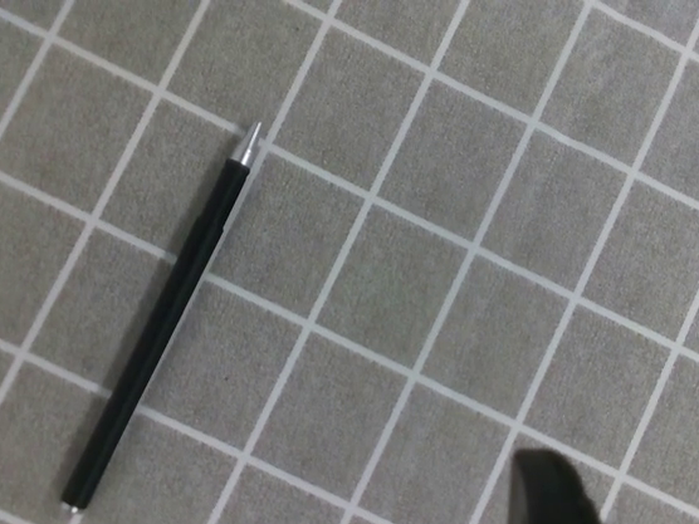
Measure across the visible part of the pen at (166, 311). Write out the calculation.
Actual size ≈ 14.3 cm
Edges: (68, 508), (261, 123)
Size in pixels = √((261 − 68)² + (508 − 123)²) = 431 px
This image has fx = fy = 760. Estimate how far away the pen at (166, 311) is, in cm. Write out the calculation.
Depth = focal length × actual size / size in pixels = 760 × 14.3 / 431 = 25.2 cm
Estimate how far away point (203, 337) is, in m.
0.256
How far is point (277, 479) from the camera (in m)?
0.254
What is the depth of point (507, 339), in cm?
26.2
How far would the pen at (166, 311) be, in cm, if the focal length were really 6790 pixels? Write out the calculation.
Depth = focal length × actual size / size in pixels = 6790 × 14.3 / 431 = 225.3 cm
